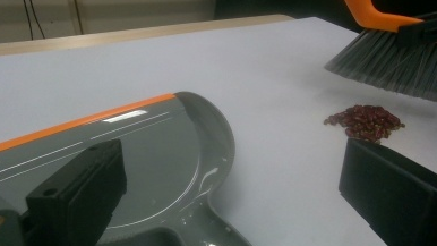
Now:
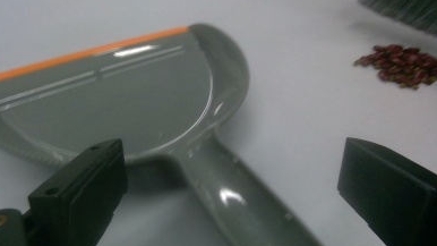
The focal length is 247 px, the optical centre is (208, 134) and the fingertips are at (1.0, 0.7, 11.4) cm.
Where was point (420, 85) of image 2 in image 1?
[381, 140]
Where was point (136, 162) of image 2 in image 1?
[131, 233]
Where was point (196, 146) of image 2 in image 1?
[189, 214]
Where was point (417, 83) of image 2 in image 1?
[378, 138]
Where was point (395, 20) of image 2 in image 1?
[360, 83]
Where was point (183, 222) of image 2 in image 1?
out of view
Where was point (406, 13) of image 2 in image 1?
[368, 75]
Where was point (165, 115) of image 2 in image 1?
[158, 182]
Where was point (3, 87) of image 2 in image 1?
out of view
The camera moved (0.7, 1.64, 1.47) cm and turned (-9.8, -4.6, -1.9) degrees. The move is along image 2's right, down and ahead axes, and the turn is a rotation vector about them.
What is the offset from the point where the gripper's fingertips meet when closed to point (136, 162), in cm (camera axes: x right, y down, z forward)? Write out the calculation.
In image 1: (131, 233)
Lens distortion: small
Without the rotation = (131, 233) rotated by (9.8, 4.6, 1.9) degrees = (153, 183)
Disparity in y = 183 - 162 = 21 px
Pixels from centre = 183 - 134 = 49 px
Depth = (focal length * move down - pixels from centre * move ahead) / disparity = (247 * 1.64 - 49 * 1.47) / 21 = (405.08 - 72.03) / 21 = 333.05 / 21 = 15.9 cm
Right of the camera = (x - centre x) * depth / focal length = (136 - 208) * 15.9 / 247 = -4.6 cm
Down from the camera = (y - centre y) * depth / focal length = (162 - 134) * 15.9 / 247 = 1.8 cm
Offset = (right, down, depth) - fingertips = (-4.6, 1.8, 15.9) - (1.0, 0.7, 11.4) = (-5.6, 1.1, 4.5) cm
Would closing now pinch that exact spot? no
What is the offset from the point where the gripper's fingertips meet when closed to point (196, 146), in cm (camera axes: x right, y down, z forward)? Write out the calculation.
In image 1: (189, 214)
Lens distortion: small
Without the rotation = (189, 214) rotated by (9.8, 4.6, 1.9) degrees = (207, 169)
Disparity in y = 169 - 146 = 23 px
Pixels from centre = 169 - 134 = 35 px
Depth = (focal length * move down - pixels from centre * move ahead) / disparity = (247 * 1.64 - 35 * 1.47) / 23 = (405.08 - 51.45) / 23 = 353.63 / 23 = 15.4 cm
Right of the camera = (x - centre x) * depth / focal length = (196 - 208) * 15.4 / 247 = -0.7 cm
Down from the camera = (y - centre y) * depth / focal length = (146 - 134) * 15.4 / 247 = 0.7 cm
Offset = (right, down, depth) - fingertips = (-0.7, 0.7, 15.4) - (1.0, 0.7, 11.4) = (-1.7, 0.0, 4.0) cm
Would closing now pinch that exact spot? no
